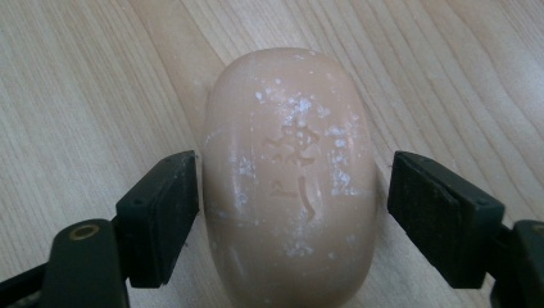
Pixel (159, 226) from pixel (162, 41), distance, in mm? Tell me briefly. Around 87 millimeters, point to point.
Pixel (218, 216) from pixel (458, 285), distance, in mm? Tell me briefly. Around 61 millimeters, point to point.
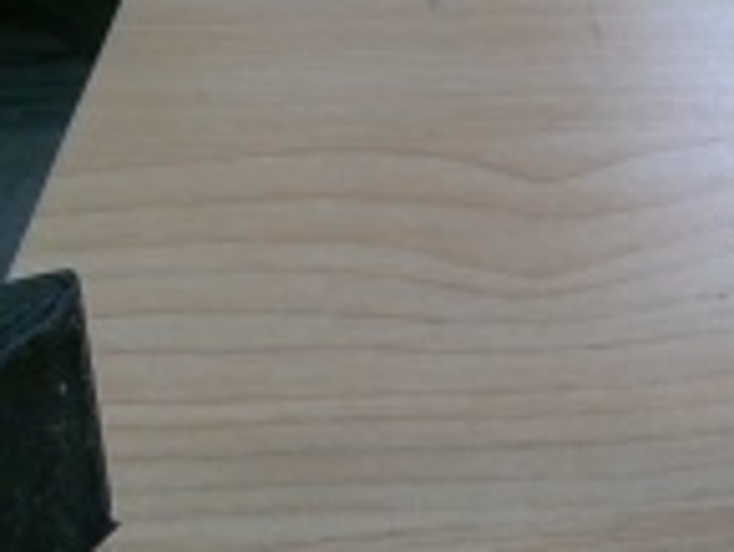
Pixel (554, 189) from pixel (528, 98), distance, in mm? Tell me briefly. Around 32 millimeters, point to point.
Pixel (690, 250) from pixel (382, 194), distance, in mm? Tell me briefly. Around 62 millimeters, point to point.
